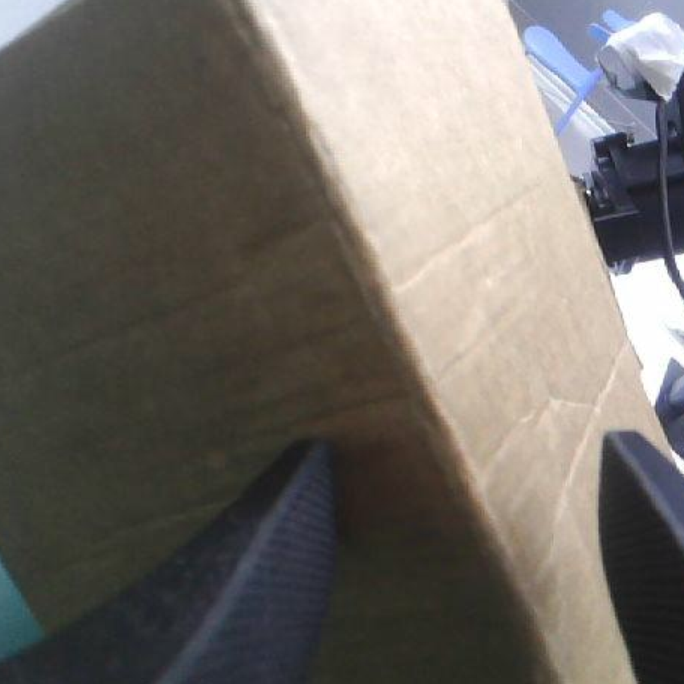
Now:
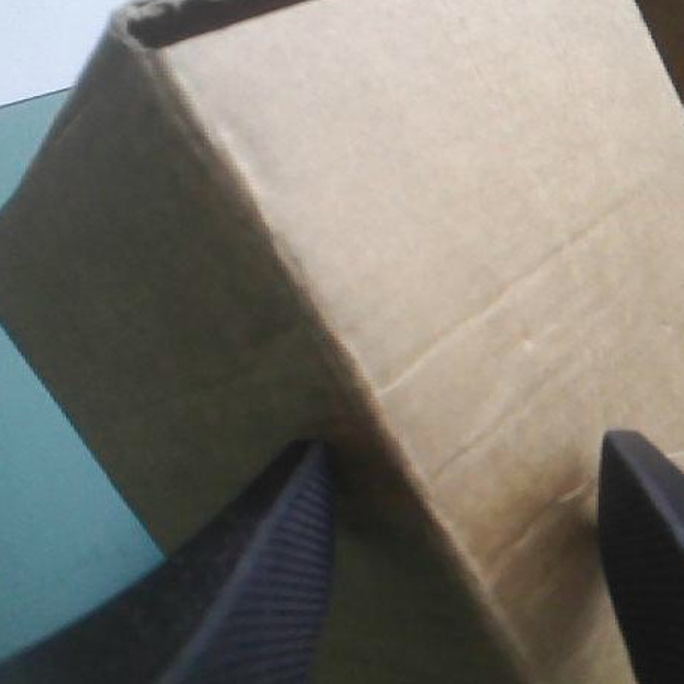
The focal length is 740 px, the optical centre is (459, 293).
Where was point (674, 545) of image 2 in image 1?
on the gripper
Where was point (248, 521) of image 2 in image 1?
on the gripper
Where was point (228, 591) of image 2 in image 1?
on the gripper
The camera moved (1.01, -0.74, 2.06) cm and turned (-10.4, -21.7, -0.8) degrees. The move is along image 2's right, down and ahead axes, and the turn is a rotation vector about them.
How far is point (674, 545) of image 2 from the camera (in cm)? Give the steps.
In image 1: it moves with the camera, so can't triangulate
Depth ≈ 8.5 cm
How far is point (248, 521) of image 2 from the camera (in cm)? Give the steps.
In image 1: it moves with the camera, so can't triangulate
Depth ≈ 9.0 cm
